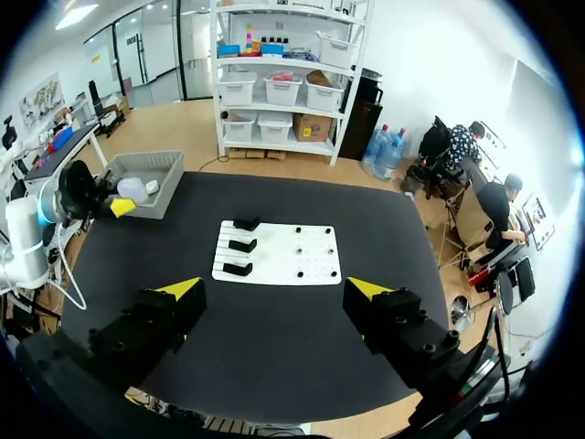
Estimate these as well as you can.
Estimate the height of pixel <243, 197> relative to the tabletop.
Measured up from the tabletop, pixel <243, 197> is at 0 mm.
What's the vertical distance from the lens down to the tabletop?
The camera is 420 mm above the tabletop.
